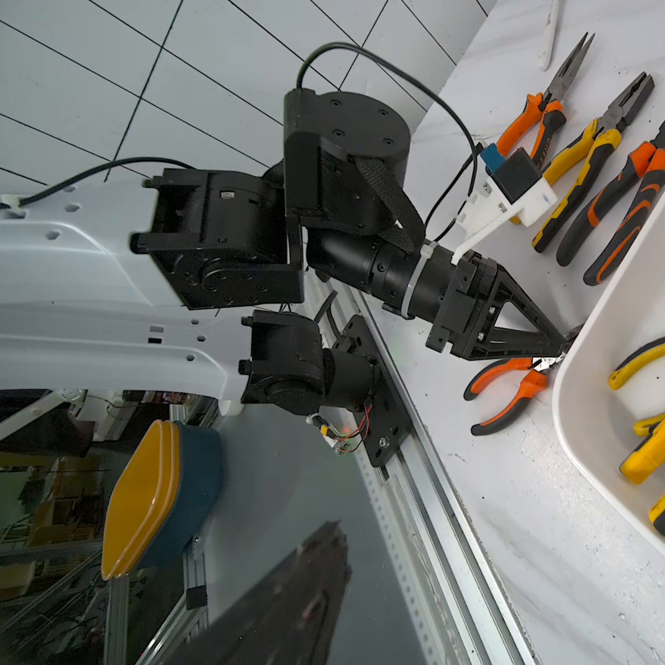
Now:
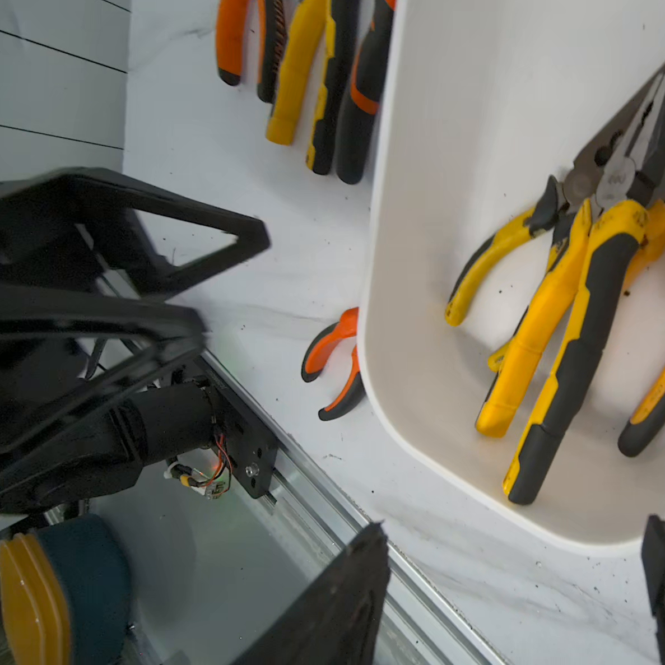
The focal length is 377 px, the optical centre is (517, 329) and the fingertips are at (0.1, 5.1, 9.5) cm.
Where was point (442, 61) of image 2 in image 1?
out of view
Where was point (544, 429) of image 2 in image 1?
out of view
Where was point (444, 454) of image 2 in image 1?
[600, 476]
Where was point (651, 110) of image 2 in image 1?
out of view
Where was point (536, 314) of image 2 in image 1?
out of view
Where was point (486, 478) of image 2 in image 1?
[631, 505]
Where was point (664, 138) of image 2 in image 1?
out of view
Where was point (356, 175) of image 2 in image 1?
[566, 261]
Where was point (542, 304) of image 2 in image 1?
out of view
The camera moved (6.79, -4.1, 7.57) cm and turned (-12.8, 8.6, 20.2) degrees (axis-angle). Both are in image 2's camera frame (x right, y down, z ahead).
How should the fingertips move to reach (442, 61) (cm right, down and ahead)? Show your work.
Match in image 1: out of view, so can't triangulate
Depth by eye: about 17.2 cm
Right of the camera: about -3.4 cm
Down from the camera: about -11.4 cm
From the fingertips = (right, down, depth) - fingertips = (-3.4, -11.4, 17.2) - (0.1, 5.1, 9.5) = (-3.5, -16.5, 7.7) cm
Is that point where the fingertips would close? no
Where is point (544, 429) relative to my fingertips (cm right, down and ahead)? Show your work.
Match in image 1: out of view, so can't triangulate
Depth by eye: about 15.1 cm
Right of the camera: about 1.1 cm
Down from the camera: about 3.7 cm
From the fingertips = (right, down, depth) - fingertips = (1.1, 3.7, 15.1) - (0.1, 5.1, 9.5) = (1.0, -1.4, 5.6) cm
Is that point where the fingertips would close? no
